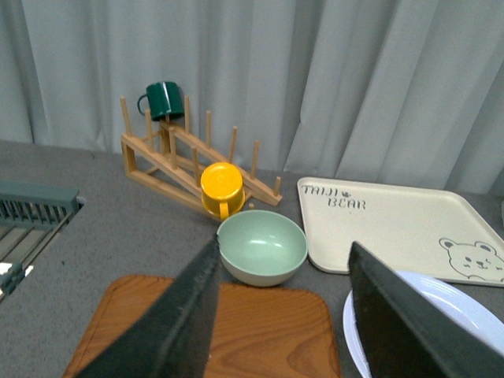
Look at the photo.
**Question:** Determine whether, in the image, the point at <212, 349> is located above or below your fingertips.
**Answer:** Below

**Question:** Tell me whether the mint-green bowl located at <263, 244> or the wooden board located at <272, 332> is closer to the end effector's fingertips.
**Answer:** The wooden board

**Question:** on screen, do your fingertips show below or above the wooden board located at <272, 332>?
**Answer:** Above

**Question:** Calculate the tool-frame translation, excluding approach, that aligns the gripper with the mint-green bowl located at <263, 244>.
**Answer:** Right by 9 mm, down by 266 mm

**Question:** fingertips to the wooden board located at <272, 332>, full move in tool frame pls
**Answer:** Right by 15 mm, down by 280 mm, forward by 174 mm

